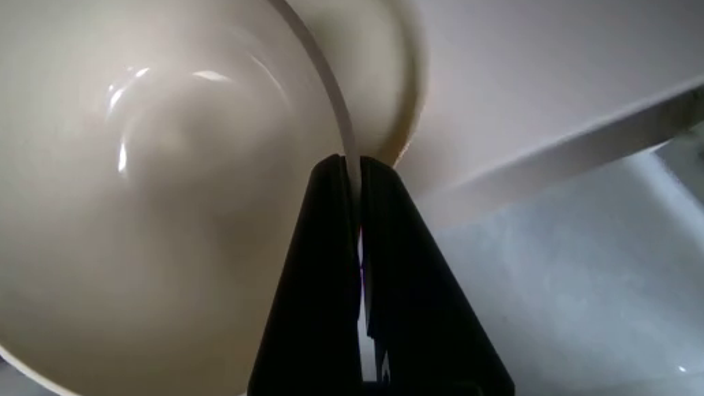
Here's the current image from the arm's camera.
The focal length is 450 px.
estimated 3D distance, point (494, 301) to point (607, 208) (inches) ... 7.1
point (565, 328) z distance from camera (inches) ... 22.8
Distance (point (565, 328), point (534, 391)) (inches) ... 3.6
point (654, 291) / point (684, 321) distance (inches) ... 1.6
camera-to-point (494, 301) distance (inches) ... 24.1
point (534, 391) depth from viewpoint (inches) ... 23.3
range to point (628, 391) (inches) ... 21.8
